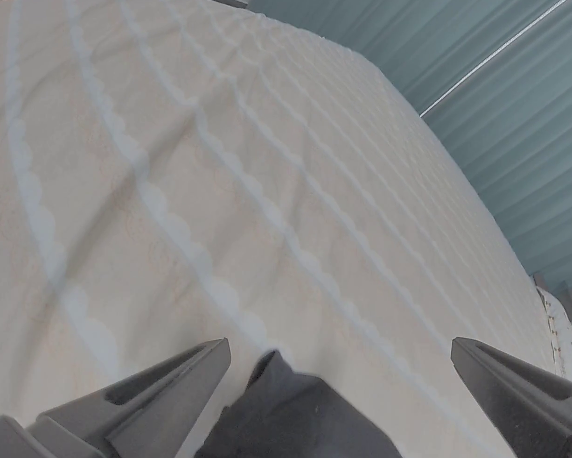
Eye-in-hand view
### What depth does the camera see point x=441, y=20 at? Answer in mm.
919 mm

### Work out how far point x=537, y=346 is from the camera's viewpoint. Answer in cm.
47.0 cm

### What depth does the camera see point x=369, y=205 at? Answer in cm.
30.3 cm

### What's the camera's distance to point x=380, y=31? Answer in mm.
1168 mm

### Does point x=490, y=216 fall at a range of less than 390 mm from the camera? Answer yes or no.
no

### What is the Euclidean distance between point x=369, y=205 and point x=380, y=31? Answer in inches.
60.9 in

